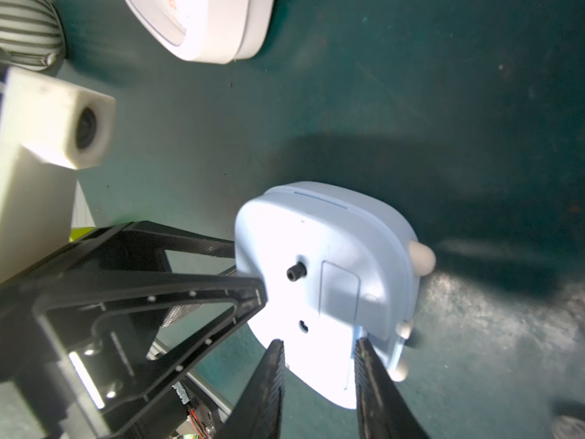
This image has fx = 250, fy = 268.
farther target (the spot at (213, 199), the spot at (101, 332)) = the spot at (213, 199)
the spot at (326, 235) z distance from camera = 10 cm
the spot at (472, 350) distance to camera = 11 cm
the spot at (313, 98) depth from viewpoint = 13 cm
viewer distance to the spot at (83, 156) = 11 cm
